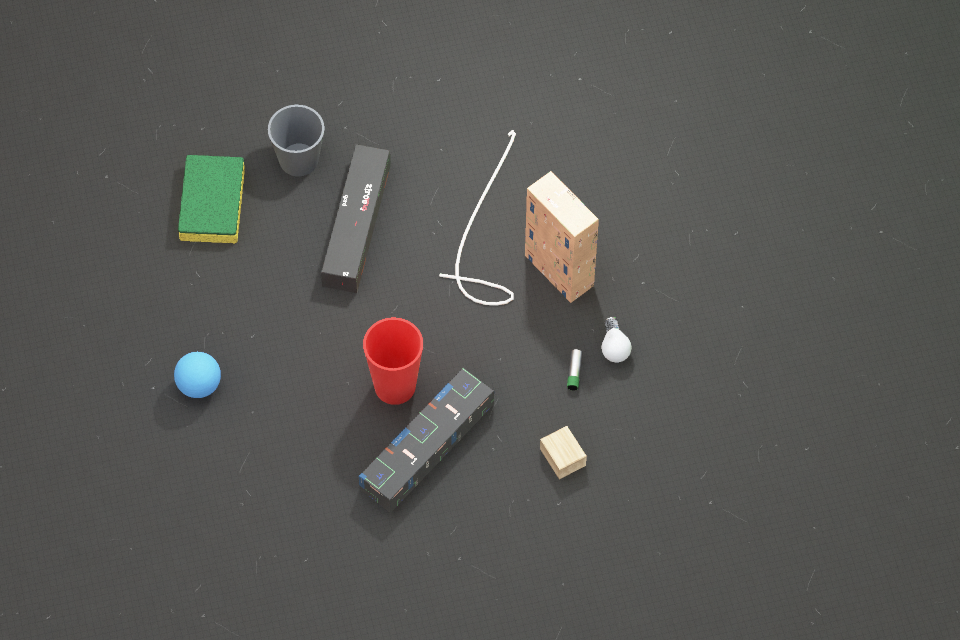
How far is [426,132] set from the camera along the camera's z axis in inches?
159.94

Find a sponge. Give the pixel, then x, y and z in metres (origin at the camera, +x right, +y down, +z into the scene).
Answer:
(211, 199), at (-0.338, -0.152, 3.983)

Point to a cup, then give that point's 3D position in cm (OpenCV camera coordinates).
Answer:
[296, 138], at (-23.4, -23.2, 404.1)

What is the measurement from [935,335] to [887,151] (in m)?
0.271

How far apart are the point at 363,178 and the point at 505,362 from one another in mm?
303

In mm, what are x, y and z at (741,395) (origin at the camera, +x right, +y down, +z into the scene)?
(321, 93, 3884)

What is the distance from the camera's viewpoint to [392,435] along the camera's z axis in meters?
3.856

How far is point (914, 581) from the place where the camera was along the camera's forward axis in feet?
12.356

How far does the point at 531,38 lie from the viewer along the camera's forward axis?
413.2 cm

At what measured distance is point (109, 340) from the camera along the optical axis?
3917mm

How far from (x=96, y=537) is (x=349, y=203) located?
1.750 ft

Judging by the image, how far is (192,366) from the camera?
3836 mm

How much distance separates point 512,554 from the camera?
3781mm

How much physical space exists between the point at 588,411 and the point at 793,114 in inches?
19.98

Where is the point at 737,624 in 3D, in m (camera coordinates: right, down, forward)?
(0.304, 0.360, 3.739)

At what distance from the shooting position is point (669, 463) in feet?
12.595
